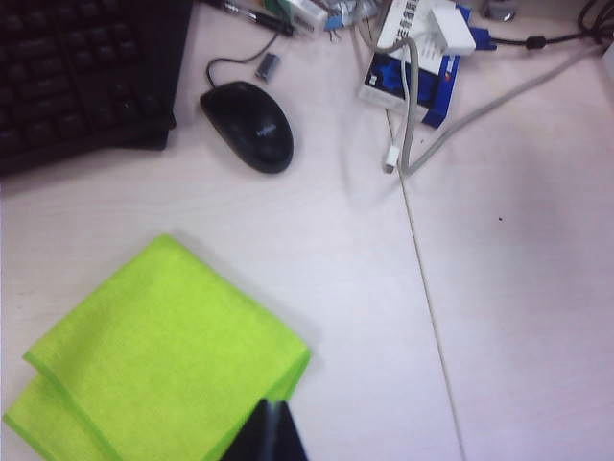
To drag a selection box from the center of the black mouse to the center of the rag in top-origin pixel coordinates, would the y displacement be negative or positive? positive
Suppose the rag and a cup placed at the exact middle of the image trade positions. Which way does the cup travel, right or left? left
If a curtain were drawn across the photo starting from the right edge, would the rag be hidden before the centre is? no
